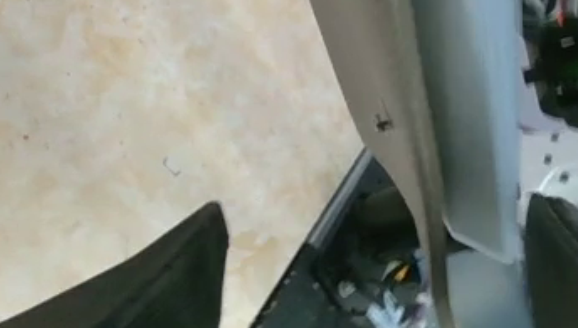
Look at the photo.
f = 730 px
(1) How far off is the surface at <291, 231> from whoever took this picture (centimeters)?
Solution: 59.5 cm.
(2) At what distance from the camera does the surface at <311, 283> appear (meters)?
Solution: 0.592 m.
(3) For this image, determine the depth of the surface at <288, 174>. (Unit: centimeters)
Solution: 61.5 cm.
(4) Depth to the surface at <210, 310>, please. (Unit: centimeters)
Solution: 13.5 cm.
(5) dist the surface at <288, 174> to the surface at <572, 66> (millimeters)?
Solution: 292 mm.
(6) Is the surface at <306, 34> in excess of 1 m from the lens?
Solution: No.
